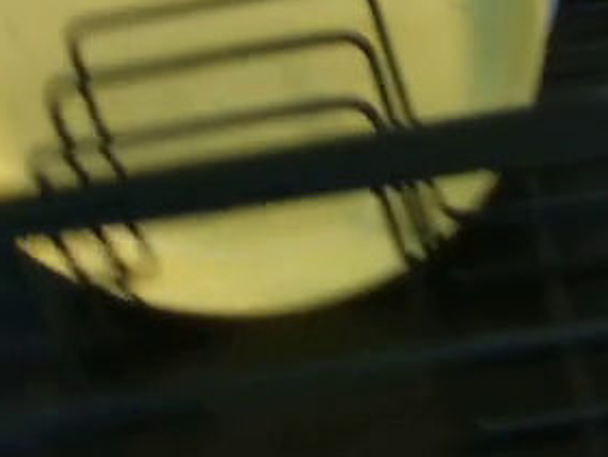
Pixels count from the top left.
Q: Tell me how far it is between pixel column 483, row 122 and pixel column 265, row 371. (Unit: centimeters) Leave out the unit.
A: 16.0
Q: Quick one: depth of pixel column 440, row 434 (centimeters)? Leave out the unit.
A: 34.3
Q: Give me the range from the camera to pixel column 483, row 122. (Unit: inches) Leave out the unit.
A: 9.3
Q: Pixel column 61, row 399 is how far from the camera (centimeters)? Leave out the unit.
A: 38.7
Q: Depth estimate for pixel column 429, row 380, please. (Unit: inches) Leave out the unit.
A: 14.2
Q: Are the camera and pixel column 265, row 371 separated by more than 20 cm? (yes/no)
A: Yes.
